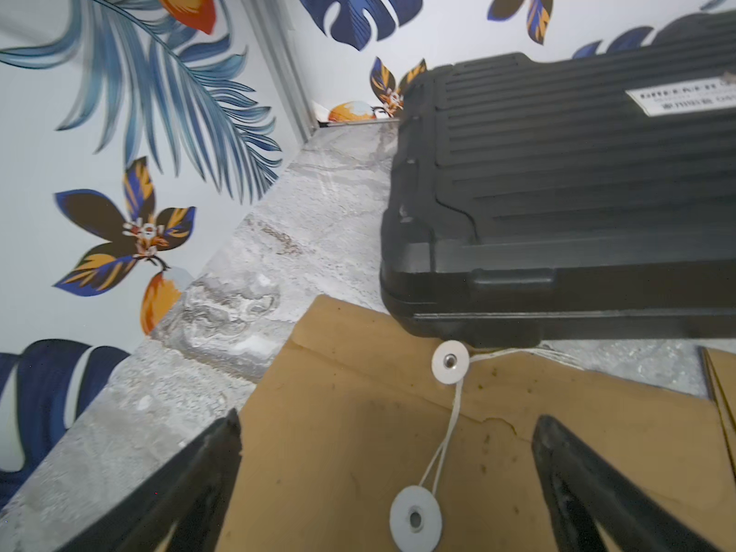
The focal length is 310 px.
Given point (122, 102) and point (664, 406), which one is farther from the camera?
point (122, 102)

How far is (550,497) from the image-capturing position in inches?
3.41

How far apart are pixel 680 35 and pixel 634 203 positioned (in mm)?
223

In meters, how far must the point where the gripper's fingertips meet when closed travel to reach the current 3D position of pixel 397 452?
0.080

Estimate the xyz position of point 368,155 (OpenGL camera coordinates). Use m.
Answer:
(0.002, 0.148, -0.396)

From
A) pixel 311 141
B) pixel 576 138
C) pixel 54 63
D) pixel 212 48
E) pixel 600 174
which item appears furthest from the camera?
pixel 311 141

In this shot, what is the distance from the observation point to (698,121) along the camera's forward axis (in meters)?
0.161

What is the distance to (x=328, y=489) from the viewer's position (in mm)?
164

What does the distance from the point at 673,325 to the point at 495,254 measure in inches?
3.81

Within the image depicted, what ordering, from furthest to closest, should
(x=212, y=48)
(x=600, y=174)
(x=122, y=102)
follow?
1. (x=212, y=48)
2. (x=122, y=102)
3. (x=600, y=174)

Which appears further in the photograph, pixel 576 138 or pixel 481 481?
pixel 576 138

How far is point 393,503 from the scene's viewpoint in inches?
5.98

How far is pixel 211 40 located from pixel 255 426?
0.367 metres

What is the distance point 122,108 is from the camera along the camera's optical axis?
0.273m

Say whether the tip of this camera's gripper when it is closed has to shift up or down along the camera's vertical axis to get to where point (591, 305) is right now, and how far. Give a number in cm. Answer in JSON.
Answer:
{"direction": "up", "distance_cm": 3.3}

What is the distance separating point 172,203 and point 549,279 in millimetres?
340

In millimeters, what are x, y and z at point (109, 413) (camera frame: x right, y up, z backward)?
(-188, -94, -242)

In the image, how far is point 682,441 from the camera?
0.448 feet

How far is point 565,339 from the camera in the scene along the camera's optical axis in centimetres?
16.9

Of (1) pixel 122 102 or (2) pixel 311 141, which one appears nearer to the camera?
(1) pixel 122 102

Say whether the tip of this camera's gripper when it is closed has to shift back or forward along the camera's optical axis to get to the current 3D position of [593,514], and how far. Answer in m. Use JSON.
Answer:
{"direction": "back", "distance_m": 0.028}

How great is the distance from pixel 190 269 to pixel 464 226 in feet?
0.992

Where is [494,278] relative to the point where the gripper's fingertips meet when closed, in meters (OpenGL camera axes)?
(0.052, 0.045, -0.041)

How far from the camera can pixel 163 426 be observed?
0.221 metres

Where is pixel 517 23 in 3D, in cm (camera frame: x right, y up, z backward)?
(18.3, 28.9, -35.3)

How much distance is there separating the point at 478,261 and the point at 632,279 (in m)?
0.065

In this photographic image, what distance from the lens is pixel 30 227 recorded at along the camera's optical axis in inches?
9.30
